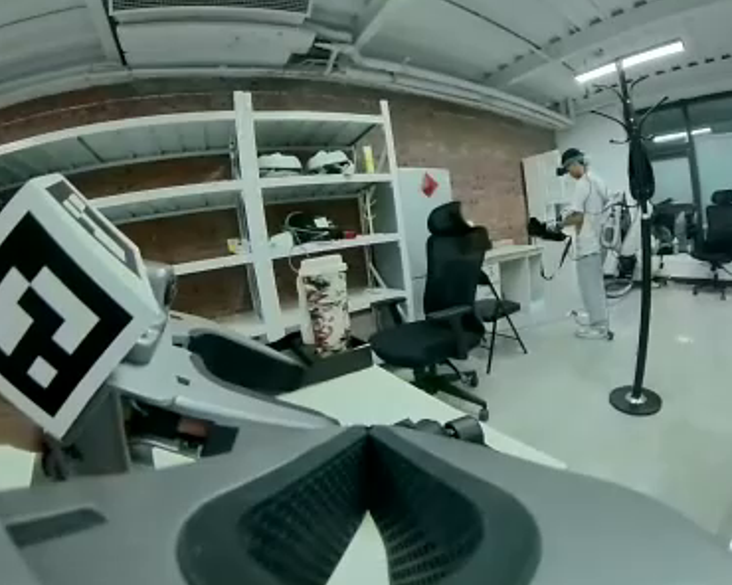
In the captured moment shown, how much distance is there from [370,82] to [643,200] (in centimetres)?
232.1

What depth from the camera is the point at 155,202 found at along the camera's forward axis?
1.482 metres

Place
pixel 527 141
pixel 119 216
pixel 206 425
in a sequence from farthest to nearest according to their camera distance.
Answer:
pixel 527 141, pixel 119 216, pixel 206 425

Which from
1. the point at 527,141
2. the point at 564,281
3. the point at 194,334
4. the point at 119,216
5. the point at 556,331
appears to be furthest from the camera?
the point at 527,141

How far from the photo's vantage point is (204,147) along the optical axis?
73.76 inches

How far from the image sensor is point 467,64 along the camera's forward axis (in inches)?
107.03

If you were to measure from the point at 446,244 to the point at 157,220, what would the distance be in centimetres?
200.3

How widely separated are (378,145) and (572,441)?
2.254 m

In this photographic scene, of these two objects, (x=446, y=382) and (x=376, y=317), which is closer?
(x=446, y=382)

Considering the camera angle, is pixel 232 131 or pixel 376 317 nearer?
pixel 232 131

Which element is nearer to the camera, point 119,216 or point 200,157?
point 119,216

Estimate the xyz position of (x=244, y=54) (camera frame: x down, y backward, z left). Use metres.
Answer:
(-1.765, -1.778, 0.921)

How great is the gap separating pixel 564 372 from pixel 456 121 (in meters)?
2.832

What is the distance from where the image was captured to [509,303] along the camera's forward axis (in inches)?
81.66

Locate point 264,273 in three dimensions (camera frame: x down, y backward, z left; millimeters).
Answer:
(-105, -1641, 576)

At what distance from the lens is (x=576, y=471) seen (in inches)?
38.26

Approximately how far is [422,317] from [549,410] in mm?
1089

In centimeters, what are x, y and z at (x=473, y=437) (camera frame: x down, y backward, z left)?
(14.4, -26.9, -10.5)

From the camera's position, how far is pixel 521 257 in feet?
9.148

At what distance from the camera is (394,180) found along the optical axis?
1.959m

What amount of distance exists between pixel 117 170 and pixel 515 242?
415.2 centimetres

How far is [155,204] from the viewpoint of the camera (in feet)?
4.980

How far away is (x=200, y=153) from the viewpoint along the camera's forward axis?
1917mm
